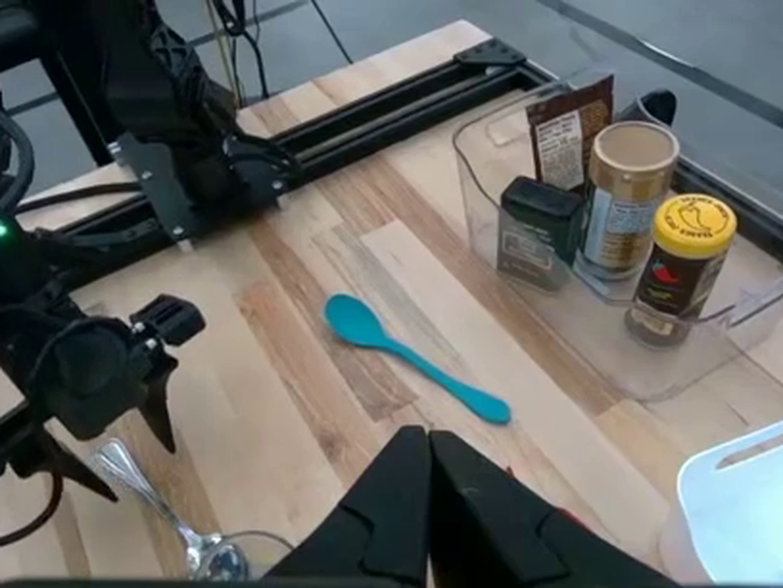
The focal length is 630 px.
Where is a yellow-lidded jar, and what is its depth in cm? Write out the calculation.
Pixel: (697, 220)
Edges: (646, 259), (714, 282)
Apparent span = √((714 - 646)² + (282 - 259)²) = 72 px
True span ≈ 4.7 cm
Distance = focal length × true span / apparent span = 630 × 4.7 / 72 = 41.1 cm
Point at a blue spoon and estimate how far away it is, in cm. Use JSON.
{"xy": [355, 323], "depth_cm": 51.8}
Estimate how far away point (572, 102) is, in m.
0.48
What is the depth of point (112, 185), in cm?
68.5
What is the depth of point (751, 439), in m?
0.34
